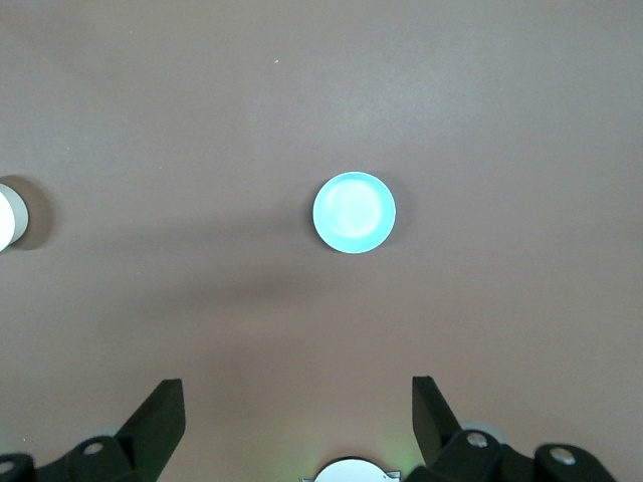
How far is the spot at pixel (445, 303) from me, looking through this camera? Use inches. Number only. -> 25.2
How far back from the lens is the spot at pixel (343, 330)? Use inches. Number only. -> 25.7
Estimate how far from the lens the spot at (8, 216) is. Use inches. Number only. -> 22.1
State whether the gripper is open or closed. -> Open.
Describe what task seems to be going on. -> Possibly reaching for a round object; it's unclear.
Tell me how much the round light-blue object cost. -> Can't tell from the photo.
So is the sky blue bowl at (354, 213) further from the camera than 60 inches, would you say? -> nope
